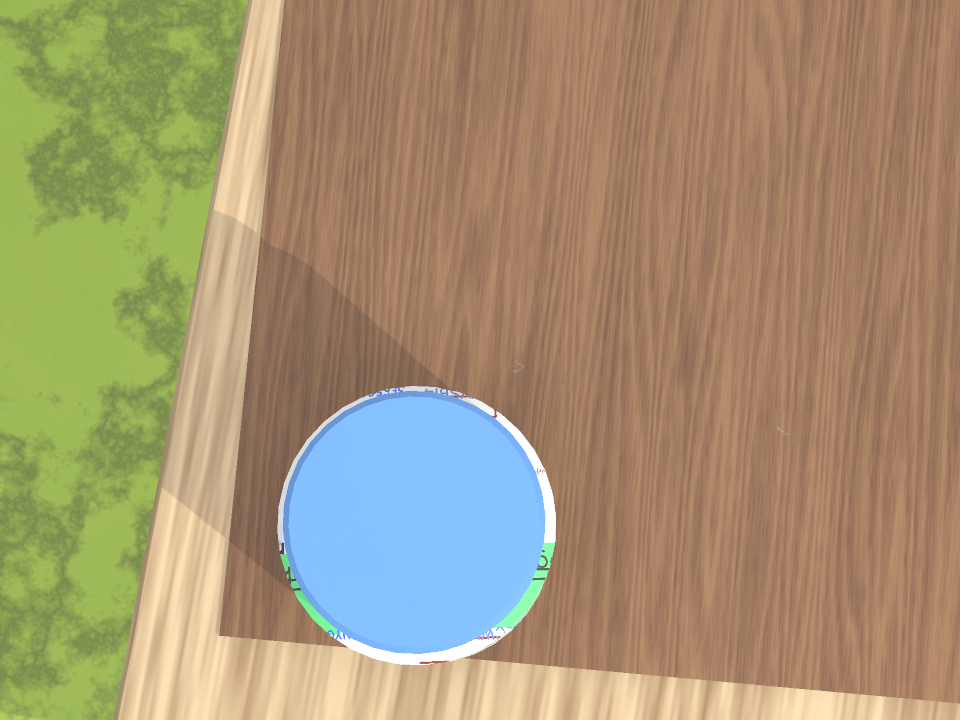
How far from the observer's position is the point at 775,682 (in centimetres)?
81.6

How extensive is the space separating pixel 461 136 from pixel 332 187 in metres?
0.049

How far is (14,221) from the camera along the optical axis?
1474 mm

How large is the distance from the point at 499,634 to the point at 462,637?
2.2 cm

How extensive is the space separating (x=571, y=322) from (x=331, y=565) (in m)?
0.151

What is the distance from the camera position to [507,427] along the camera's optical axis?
75.0 cm

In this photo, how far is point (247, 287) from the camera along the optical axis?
0.838m

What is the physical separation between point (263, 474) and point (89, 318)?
66.2 cm

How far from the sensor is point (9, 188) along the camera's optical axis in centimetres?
147.7

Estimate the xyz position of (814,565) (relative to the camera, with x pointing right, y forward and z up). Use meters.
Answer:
(0.116, 0.821, -0.071)

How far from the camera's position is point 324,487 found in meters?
0.731

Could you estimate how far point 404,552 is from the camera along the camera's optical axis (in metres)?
0.728

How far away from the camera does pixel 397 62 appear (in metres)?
0.845

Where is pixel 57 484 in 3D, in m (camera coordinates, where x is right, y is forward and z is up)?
(-0.259, 1.454, -0.076)

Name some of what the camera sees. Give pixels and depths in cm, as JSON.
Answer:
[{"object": "jar", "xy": [417, 526], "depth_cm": 72.9}]

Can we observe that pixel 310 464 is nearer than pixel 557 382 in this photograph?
Yes

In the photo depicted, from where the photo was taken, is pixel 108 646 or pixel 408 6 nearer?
pixel 408 6

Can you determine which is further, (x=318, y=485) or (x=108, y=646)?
(x=108, y=646)
